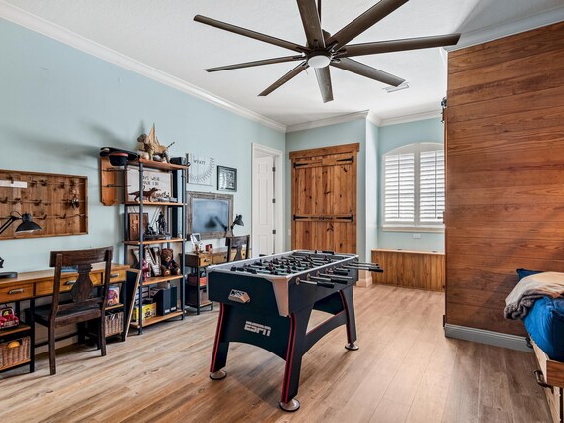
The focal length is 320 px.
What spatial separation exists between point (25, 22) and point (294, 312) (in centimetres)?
342

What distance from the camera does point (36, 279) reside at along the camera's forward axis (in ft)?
8.19

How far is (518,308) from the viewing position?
2.22m

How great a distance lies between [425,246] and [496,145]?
9.57 feet

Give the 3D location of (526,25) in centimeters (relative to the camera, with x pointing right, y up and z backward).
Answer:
(221, 169, -290)

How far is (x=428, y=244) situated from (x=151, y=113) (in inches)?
192

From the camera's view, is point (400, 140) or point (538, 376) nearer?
point (538, 376)

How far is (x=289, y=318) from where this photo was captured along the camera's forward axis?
7.26 ft

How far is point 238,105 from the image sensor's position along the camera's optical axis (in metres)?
5.14

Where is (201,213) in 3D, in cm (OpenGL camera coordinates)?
(-118, -4, -456)

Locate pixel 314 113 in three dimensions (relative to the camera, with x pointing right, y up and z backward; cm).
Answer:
(57, 173, -561)

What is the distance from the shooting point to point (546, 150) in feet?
9.34

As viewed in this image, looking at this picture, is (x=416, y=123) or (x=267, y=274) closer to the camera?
(x=267, y=274)

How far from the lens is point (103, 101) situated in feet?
11.1

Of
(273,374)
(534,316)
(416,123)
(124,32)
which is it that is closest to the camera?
(534,316)

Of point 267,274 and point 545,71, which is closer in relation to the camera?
point 267,274

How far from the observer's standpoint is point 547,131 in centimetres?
284

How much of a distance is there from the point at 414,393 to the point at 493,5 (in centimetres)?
318

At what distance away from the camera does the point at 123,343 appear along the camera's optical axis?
3075mm

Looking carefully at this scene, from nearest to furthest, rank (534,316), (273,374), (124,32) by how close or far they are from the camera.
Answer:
(534,316) < (273,374) < (124,32)

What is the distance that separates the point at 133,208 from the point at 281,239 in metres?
3.25

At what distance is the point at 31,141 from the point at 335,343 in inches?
135

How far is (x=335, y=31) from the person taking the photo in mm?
3108
